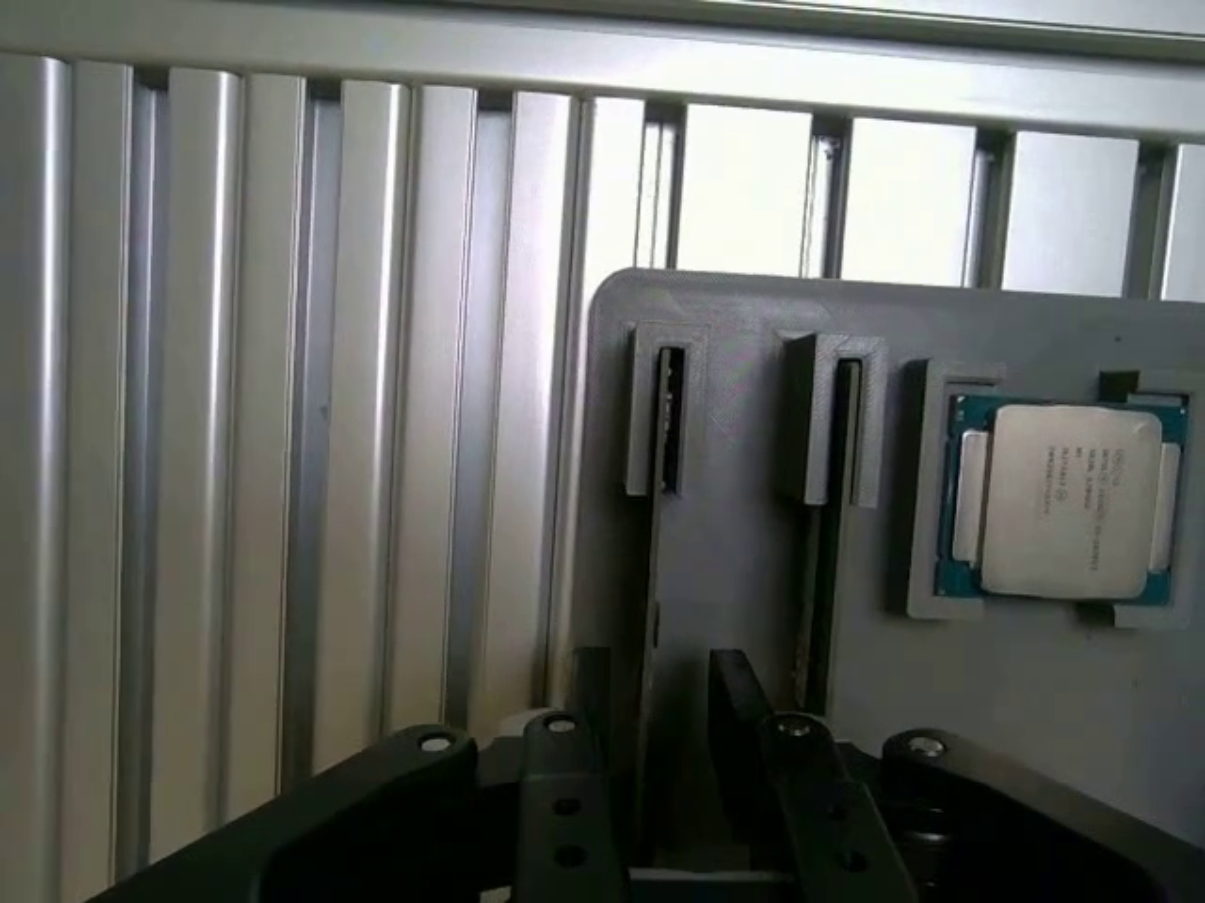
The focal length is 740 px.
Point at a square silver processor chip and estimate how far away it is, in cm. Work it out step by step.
Pixel: (1074, 471)
Endpoints: (1063, 597), (1079, 408)
Size in the image = √((1079 − 1063)² + (597 − 408)²) = 190 px
True size ≈ 4.2 cm
Distance = focal length × true size ÷ size in the image = 740 × 4.2 ÷ 190 = 16.4 cm
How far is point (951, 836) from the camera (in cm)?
9.6
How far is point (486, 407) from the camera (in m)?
0.18
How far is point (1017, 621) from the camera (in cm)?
17.5
